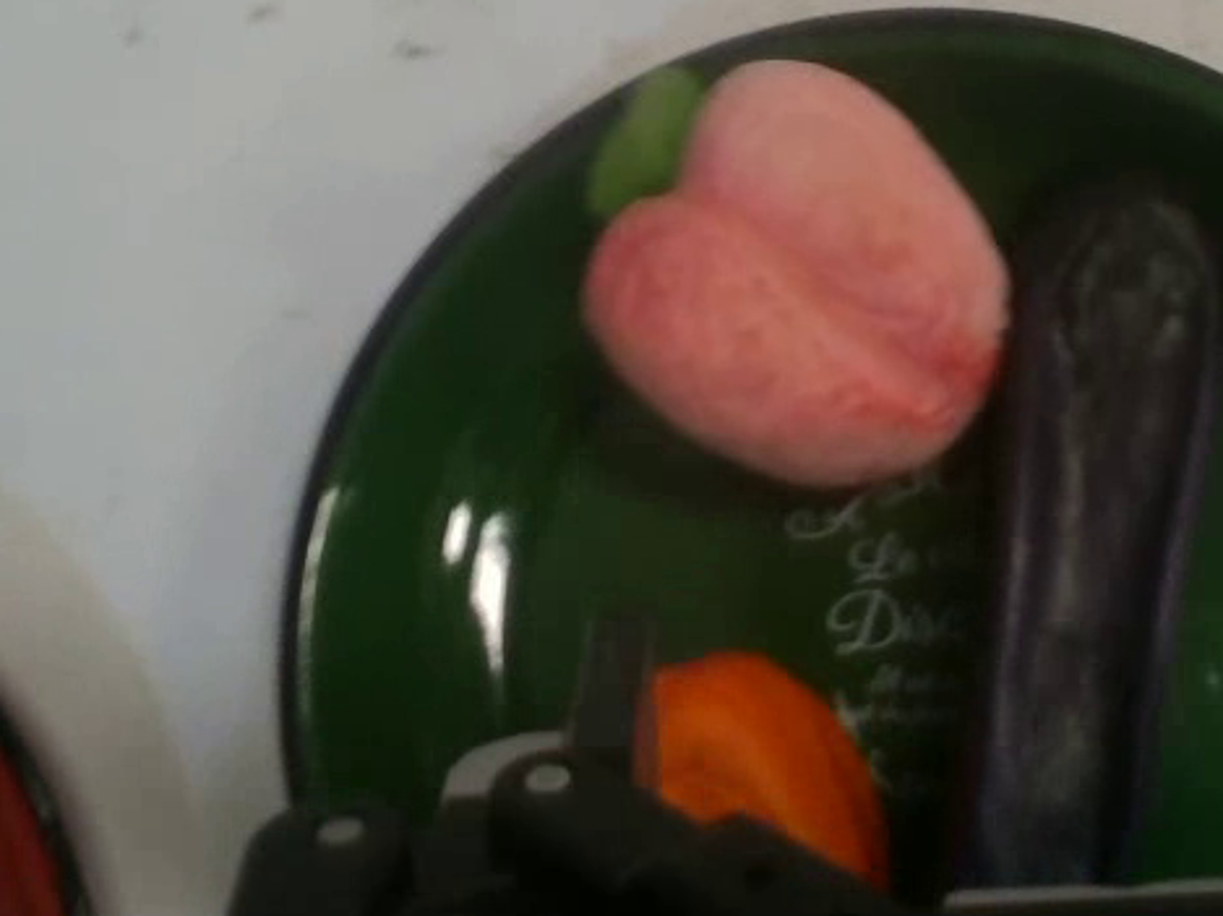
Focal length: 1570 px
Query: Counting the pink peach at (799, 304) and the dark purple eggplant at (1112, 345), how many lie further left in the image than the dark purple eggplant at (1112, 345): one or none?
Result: One
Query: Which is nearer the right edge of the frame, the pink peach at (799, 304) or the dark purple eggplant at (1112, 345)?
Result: The dark purple eggplant
